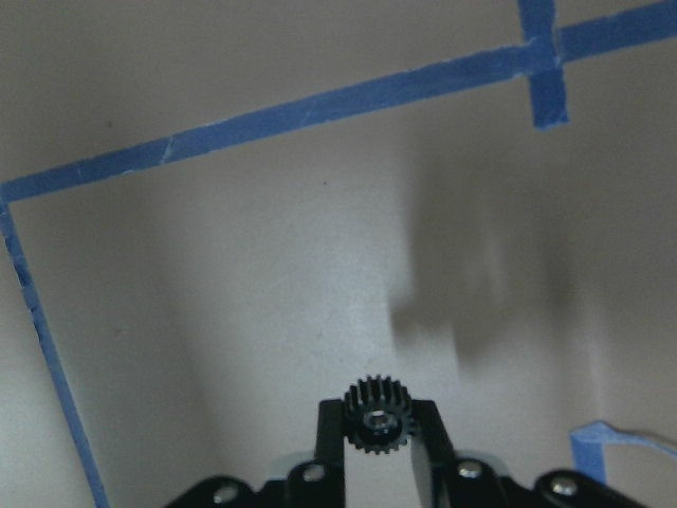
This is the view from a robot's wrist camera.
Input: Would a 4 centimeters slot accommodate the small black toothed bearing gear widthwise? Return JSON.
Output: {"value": true}
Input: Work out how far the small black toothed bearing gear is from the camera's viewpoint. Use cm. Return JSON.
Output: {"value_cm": 14.6}
